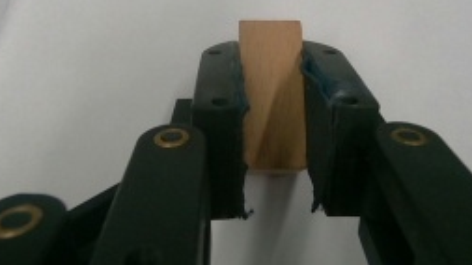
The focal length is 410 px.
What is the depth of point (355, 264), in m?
0.108
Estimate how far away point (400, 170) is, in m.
0.069
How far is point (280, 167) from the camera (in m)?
0.099
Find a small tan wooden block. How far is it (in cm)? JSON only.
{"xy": [271, 38], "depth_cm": 10.4}
